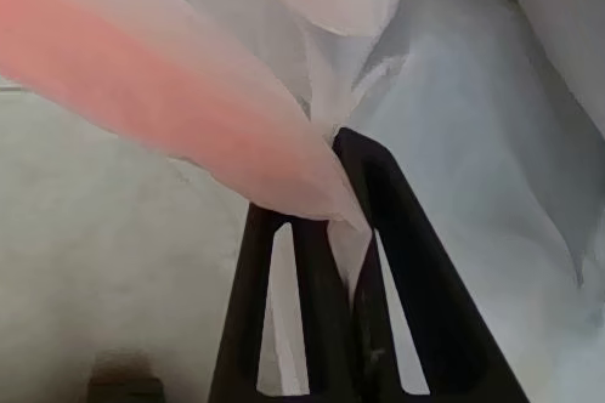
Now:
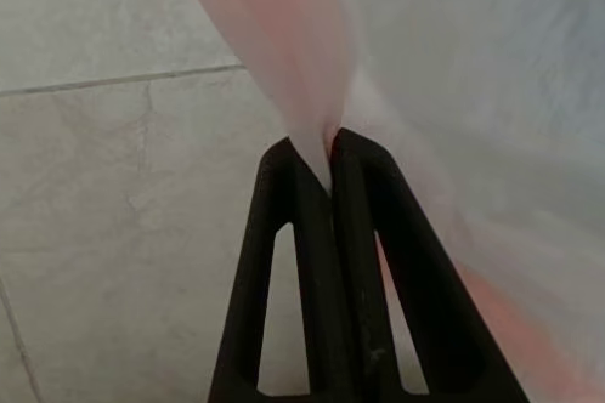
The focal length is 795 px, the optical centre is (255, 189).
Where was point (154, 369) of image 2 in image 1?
out of view
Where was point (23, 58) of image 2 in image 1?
out of view
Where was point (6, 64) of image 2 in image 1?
out of view
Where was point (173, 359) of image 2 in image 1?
out of view
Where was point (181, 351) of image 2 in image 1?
out of view
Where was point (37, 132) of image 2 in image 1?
out of view
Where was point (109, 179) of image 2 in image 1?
out of view
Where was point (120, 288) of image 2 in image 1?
out of view
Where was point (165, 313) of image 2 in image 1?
out of view
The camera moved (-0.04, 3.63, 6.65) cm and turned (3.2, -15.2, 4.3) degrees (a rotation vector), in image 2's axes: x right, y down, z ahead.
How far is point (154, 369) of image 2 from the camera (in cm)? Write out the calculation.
Match in image 1: out of view, so can't triangulate
Depth by eye ≈ 50.4 cm
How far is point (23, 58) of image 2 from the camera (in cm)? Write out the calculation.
Match in image 1: out of view, so can't triangulate
Depth by eye ≈ 40.9 cm
